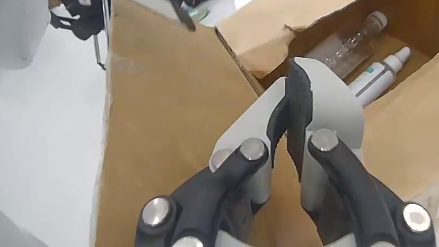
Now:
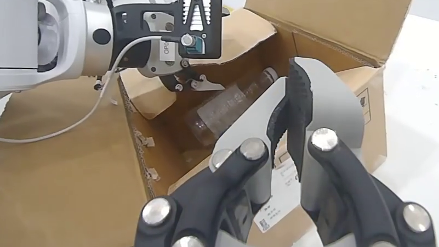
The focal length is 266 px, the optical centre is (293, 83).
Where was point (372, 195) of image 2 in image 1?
on the gripper
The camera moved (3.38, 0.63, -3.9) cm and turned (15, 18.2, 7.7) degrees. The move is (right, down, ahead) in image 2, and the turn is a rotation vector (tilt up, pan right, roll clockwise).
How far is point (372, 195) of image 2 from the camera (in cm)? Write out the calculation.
In image 1: it moves with the camera, so can't triangulate
Depth ≈ 6.9 cm
